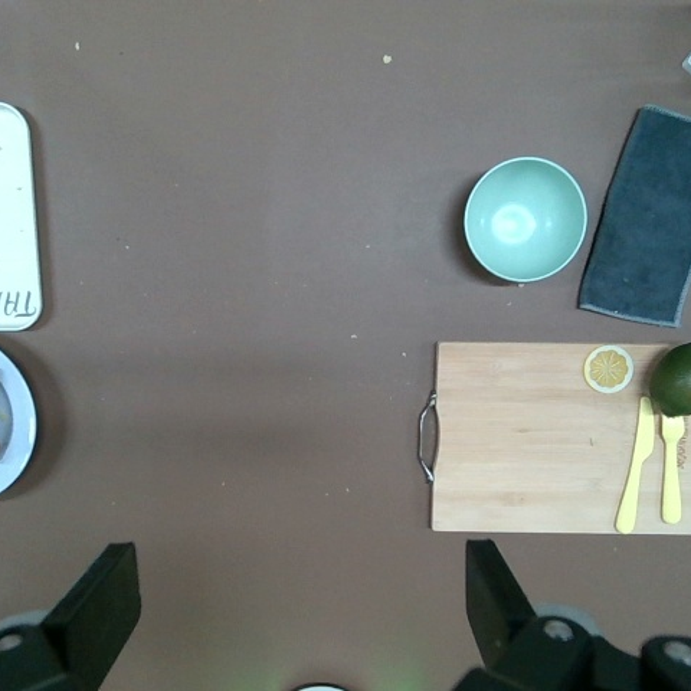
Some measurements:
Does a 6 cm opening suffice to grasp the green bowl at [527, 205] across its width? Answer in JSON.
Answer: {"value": false}
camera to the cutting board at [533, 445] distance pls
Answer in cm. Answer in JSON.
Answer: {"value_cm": 67.4}
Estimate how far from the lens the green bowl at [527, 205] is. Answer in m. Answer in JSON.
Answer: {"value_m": 0.638}
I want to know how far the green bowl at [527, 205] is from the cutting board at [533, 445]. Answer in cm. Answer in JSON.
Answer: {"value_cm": 28.6}
